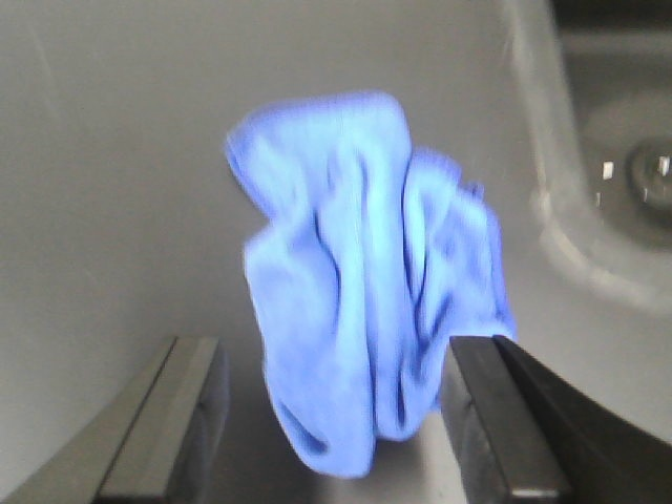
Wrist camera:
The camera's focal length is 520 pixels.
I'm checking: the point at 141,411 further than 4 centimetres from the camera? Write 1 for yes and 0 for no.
1
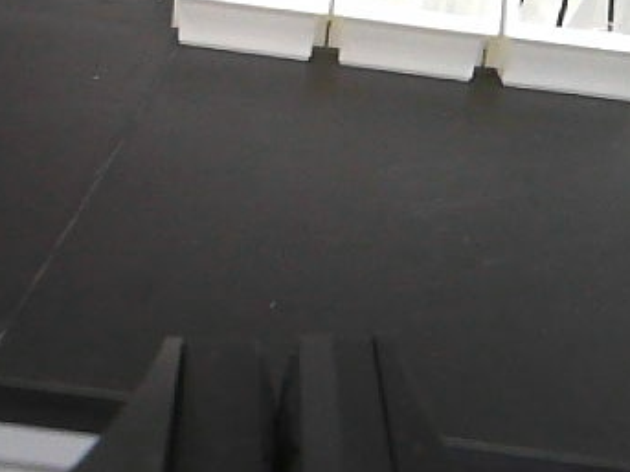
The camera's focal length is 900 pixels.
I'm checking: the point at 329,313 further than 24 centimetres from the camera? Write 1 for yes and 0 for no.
1
